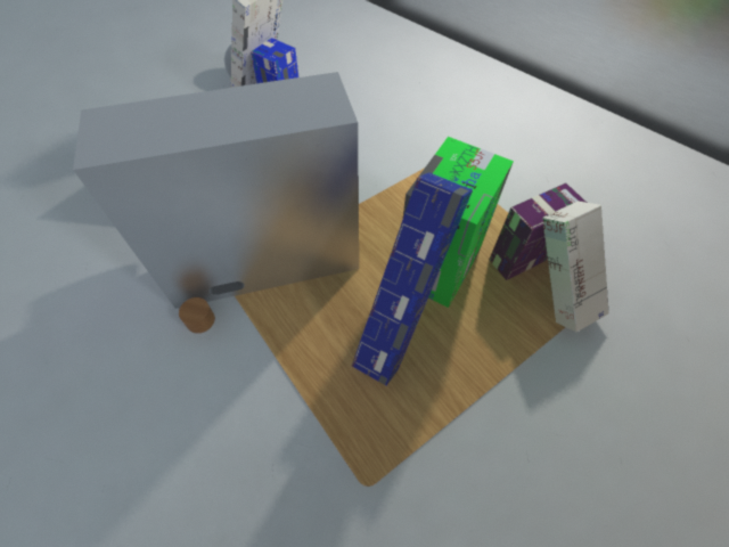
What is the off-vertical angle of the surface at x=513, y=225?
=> 0 degrees
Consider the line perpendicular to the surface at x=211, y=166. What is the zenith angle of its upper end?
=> 90 degrees
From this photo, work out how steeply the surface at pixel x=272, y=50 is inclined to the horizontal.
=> 0 degrees
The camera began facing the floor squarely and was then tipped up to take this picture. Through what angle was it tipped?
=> 33 degrees
